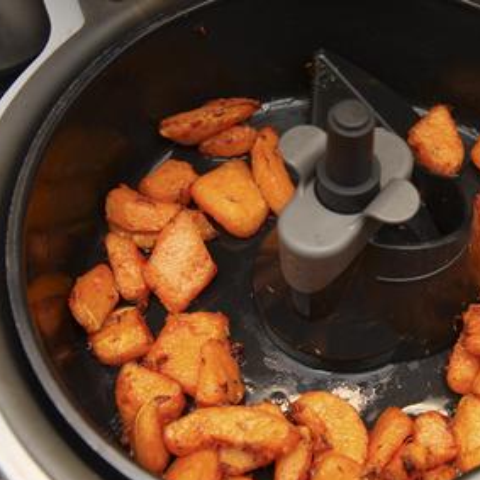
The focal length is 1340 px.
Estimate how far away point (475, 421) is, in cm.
49.4
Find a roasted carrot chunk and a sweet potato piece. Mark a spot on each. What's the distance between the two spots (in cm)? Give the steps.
Roasted carrot chunk: at (178, 265), depth ≈ 52.4 cm
Sweet potato piece: at (229, 431), depth ≈ 48.0 cm
Offset in the image plane ≈ 6.4 cm
Depth offset = 52.4 − 48.0 = 4.4 cm
Straight-line distance = √(offset in the image plane² + depth offset²) = √(6.4² + 4.4²) = 7.8 cm
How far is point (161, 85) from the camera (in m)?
0.546
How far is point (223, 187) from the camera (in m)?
0.540
